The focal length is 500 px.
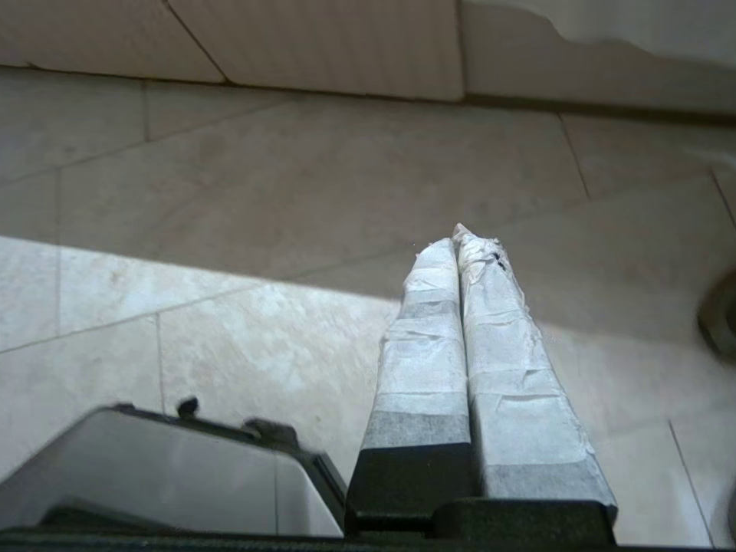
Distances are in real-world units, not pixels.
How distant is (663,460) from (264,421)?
573mm

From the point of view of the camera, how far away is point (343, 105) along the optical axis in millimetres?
907

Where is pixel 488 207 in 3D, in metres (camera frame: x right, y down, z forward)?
(0.196, -0.111, 0.781)

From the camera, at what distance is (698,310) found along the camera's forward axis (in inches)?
25.99

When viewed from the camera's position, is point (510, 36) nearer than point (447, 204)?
Yes

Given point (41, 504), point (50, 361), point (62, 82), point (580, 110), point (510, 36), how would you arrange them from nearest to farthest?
1. point (41, 504)
2. point (510, 36)
3. point (580, 110)
4. point (50, 361)
5. point (62, 82)

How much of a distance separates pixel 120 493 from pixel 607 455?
23.21 inches

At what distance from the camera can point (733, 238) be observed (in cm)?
67.5

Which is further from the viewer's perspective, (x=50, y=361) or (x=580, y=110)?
(x=50, y=361)

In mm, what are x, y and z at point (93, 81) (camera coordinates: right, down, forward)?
(-558, -398, 1063)

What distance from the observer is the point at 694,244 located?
68.6cm

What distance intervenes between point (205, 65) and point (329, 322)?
1.635 ft

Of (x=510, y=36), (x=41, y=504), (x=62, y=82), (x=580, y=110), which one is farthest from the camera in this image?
(x=62, y=82)

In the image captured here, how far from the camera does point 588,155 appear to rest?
0.766 metres

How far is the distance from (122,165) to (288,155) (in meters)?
0.336

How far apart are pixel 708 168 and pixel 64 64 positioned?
116.8cm

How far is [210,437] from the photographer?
0.516 meters

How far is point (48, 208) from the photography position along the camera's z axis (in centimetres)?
99.7

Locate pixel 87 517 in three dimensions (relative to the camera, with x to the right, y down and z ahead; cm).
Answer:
(-28.0, 24.3, 51.9)

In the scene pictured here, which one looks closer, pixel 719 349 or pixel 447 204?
pixel 719 349

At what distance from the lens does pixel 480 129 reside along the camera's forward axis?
2.710 feet

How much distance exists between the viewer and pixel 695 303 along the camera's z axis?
66.4 cm

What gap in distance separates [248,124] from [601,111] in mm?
625
